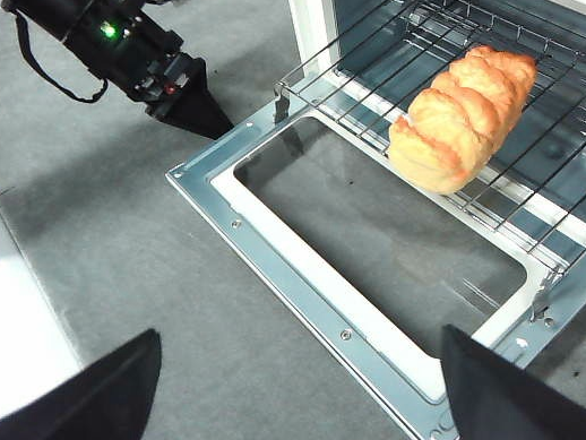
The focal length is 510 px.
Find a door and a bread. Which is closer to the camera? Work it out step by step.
Door: at (302, 279), depth: about 37.2 cm
Bread: at (460, 120), depth: about 29.6 cm
Compare the depths: 29.6 < 37.2
Answer: bread
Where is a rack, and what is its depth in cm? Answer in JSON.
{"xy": [562, 167], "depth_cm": 38.5}
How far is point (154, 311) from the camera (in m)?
0.40
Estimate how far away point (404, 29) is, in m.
0.47
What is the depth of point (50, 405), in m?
0.09
